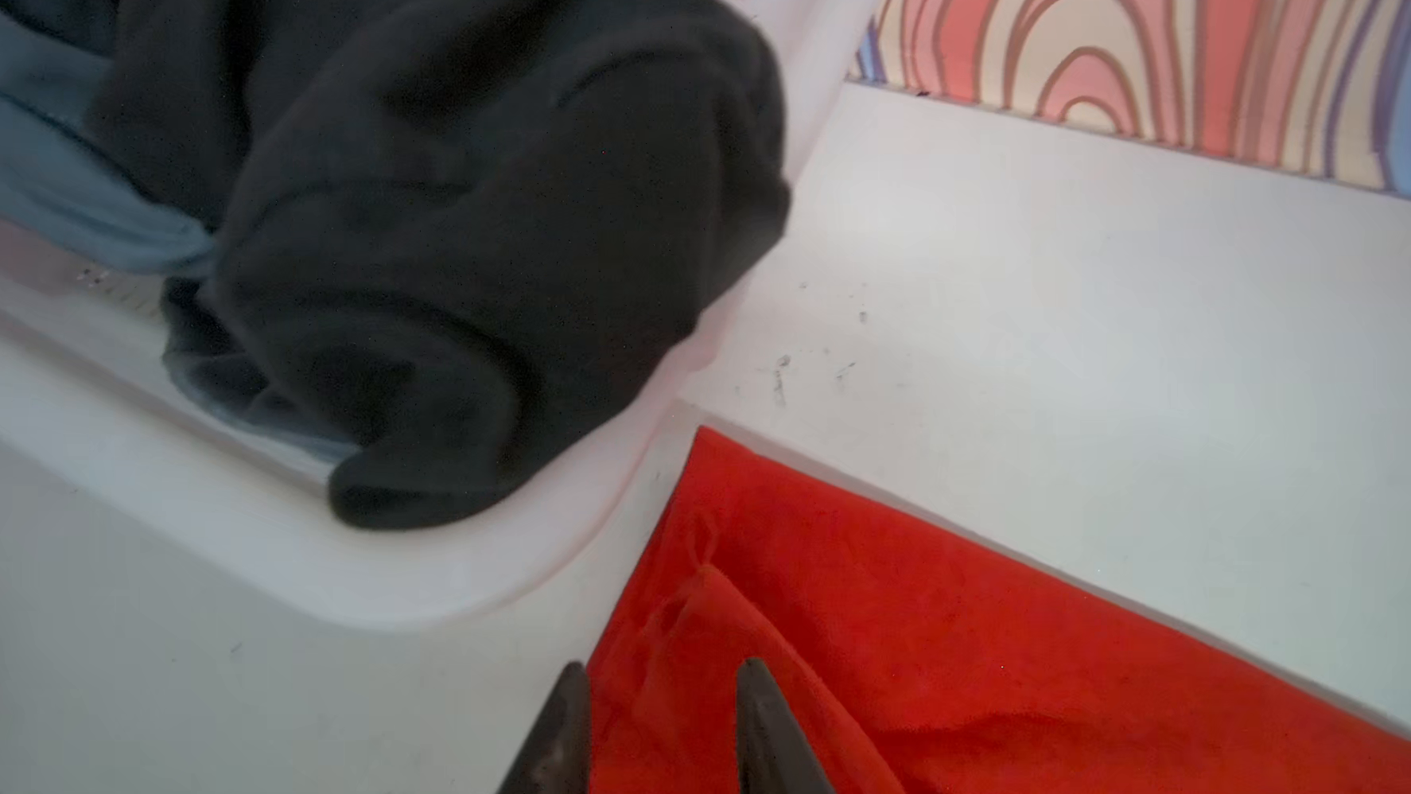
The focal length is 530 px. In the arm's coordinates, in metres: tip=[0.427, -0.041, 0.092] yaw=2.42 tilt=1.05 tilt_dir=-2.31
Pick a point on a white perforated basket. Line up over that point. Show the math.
White perforated basket: pixel (84, 377)
Going straight down, the gripper lands at: (636, 731)
Gap right in the picture ≈ -0.105 m
Gap up in the picture ≈ 0.049 m
Picture right, in the arm's axes = (cos(yaw), sin(yaw)) = (cos(2.42), sin(2.42)) = (-0.751, 0.661)
Picture up, in the arm's axes = (-sin(yaw), cos(yaw)) = (-0.661, -0.751)
Move = gap right * picture right + gap up * picture up = -0.105 * (-0.751, 0.661) + 0.049 * (-0.661, -0.751) = (0.046, -0.106) m
Goal = tip + move = (0.427, -0.041) + (0.046, -0.106) = (0.473, -0.147) m
Length of the move = sqrt(0.046^2 + (-0.106)^2) = 0.116 m
Lined up already (within 0.02 m)? 0.116 >= 0.02, so no
